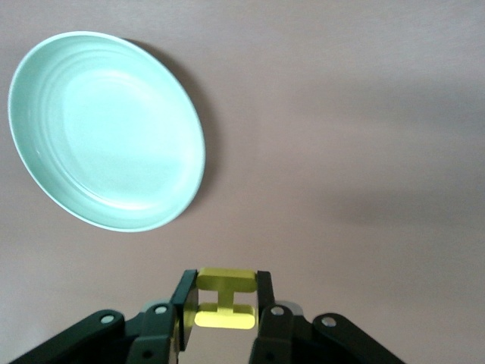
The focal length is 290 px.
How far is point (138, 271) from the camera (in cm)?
38.6
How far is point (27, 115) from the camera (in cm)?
29.6
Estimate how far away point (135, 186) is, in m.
0.327
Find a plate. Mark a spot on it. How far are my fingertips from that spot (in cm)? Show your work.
Where the fingertips would meet: at (226, 296), depth ~ 16.4 cm
Plate: at (107, 130), depth ~ 30.5 cm
Ahead = object depth - fingertip depth = 30.5 - 16.4 = 14.1 cm
Right of the fingertips ~ -13.3 cm
Down from the fingertips ~ -11.9 cm
Total distance = sqrt(ahead**2 + right**2 + down**2) = sqrt(14.1**2 + (-13.3)**2 + (-11.9)**2) = 22.7 cm
